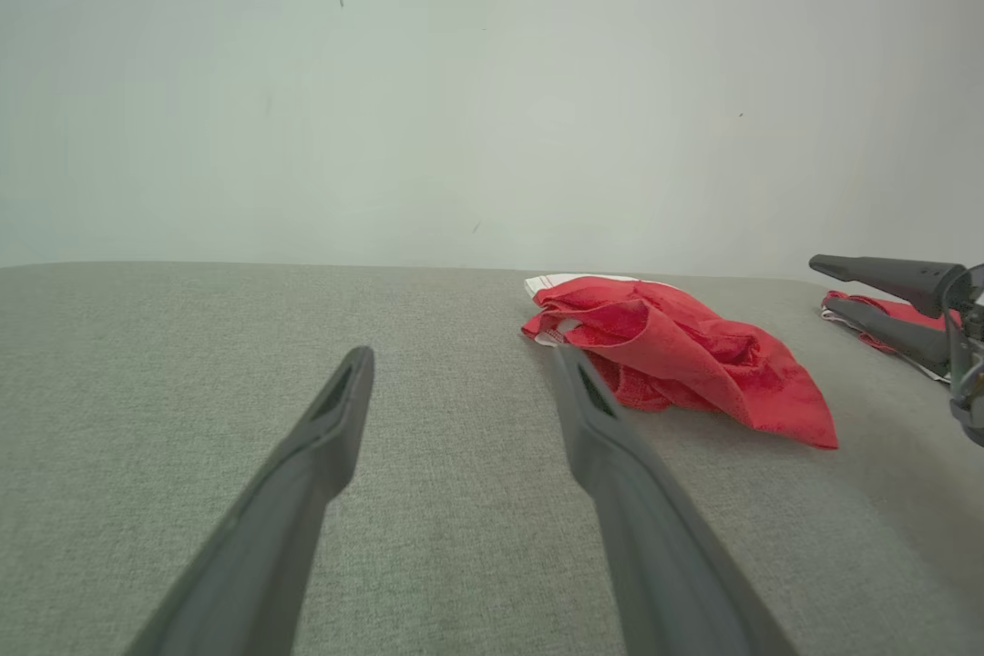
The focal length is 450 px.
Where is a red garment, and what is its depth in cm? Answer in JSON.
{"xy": [686, 358], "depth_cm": 23.0}
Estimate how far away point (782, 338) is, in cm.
37.6
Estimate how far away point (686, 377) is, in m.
0.24
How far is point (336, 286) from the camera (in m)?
0.37
